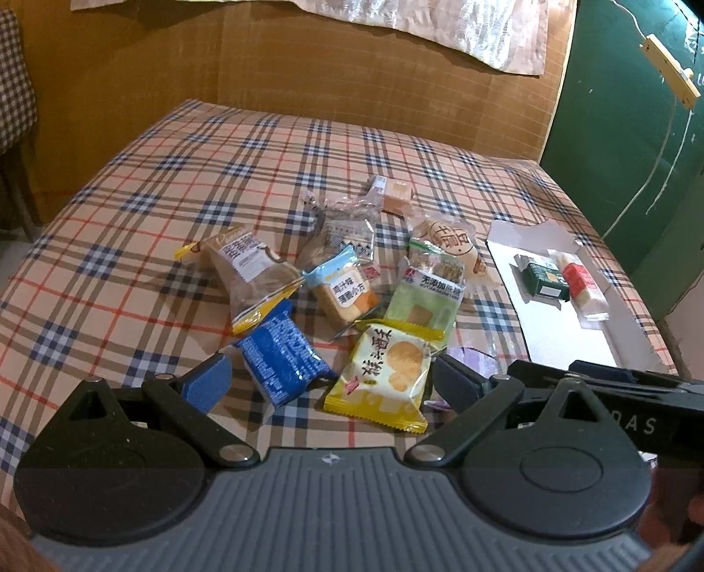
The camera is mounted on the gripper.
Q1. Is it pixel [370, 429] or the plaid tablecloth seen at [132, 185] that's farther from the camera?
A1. plaid tablecloth seen at [132, 185]

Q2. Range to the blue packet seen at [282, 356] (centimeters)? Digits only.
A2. 20.5

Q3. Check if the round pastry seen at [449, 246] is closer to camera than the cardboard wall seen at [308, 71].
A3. Yes.

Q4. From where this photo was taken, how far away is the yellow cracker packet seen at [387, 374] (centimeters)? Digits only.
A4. 21.8

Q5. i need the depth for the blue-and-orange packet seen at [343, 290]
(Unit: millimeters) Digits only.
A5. 257

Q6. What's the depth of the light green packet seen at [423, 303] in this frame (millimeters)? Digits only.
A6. 252

